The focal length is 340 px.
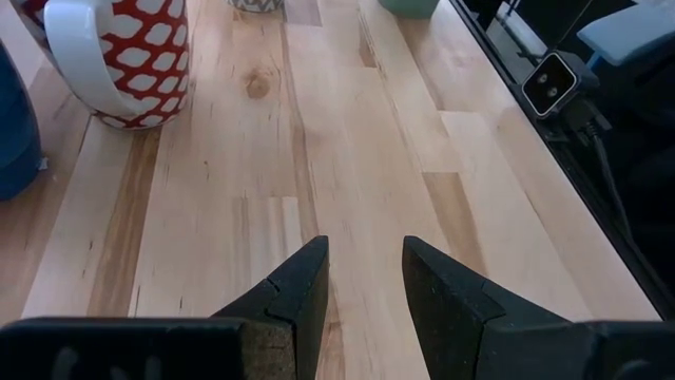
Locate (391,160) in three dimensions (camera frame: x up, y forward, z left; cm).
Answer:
(2.4, 25.5, -3.9)

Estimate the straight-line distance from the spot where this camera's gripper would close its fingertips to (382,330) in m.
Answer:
0.090

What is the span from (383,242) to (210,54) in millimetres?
214

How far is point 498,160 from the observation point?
27.7cm

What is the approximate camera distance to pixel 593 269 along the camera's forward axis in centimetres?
23.1

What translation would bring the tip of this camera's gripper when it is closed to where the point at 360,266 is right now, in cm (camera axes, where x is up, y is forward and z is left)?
(-2.4, 9.0, -0.2)

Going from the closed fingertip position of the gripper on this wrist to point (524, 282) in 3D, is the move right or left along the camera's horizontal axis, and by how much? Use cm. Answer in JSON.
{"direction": "right", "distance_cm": 10.7}

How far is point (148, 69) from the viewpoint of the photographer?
0.188m

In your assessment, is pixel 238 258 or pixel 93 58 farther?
pixel 238 258

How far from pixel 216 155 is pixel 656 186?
0.601m

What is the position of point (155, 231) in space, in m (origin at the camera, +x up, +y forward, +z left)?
(-0.021, 0.188, 0.102)

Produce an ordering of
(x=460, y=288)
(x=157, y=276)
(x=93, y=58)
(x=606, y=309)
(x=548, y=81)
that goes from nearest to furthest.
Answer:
(x=460, y=288) < (x=93, y=58) < (x=157, y=276) < (x=606, y=309) < (x=548, y=81)

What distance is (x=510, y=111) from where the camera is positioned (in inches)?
12.70

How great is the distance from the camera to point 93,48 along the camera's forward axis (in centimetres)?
14.4

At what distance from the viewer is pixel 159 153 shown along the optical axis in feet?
0.719

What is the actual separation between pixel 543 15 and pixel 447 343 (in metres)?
3.012

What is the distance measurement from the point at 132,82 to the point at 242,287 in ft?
0.421

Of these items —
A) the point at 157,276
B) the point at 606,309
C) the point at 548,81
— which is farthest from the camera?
the point at 548,81

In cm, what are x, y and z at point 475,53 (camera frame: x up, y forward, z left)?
(15.4, 37.4, -14.9)

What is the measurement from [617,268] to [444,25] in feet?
1.005

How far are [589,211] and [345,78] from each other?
0.225 m

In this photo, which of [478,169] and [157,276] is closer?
[157,276]

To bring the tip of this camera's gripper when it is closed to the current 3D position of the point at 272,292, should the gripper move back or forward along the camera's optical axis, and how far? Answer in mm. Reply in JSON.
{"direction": "back", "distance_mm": 42}

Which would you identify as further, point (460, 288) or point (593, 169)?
point (593, 169)

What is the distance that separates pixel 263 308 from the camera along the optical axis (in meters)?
0.061

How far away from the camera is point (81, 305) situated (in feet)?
0.525

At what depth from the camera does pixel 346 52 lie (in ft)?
1.076
